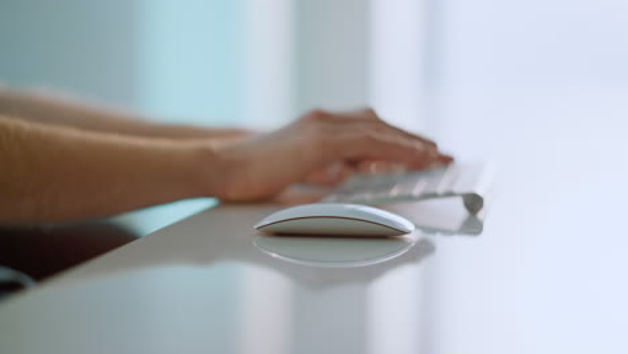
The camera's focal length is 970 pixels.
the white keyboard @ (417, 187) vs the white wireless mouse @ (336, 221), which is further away The white keyboard
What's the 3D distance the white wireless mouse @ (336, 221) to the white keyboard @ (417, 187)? 19.2 centimeters
